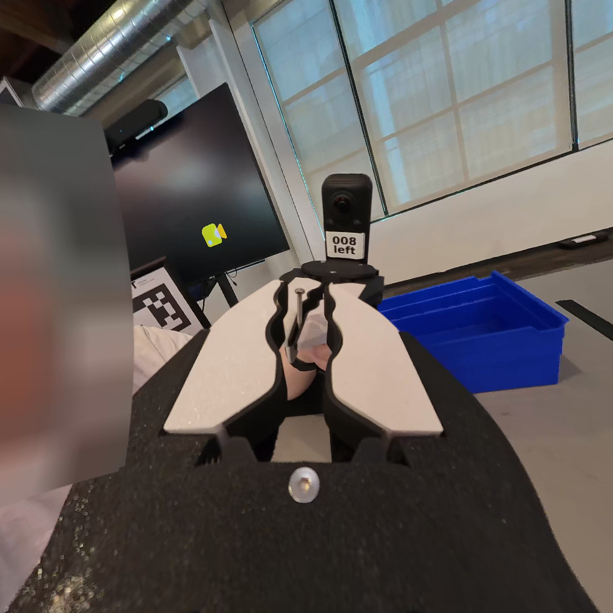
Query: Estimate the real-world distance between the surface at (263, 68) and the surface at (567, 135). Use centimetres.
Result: approx. 272.3 cm
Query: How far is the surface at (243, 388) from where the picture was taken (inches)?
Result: approx. 2.8 in
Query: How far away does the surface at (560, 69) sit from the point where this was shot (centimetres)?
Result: approx. 200.3 cm
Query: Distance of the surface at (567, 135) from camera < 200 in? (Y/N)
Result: Y
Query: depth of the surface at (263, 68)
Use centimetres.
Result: approx. 243.4 cm
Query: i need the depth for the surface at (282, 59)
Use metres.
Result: approx. 2.423 m
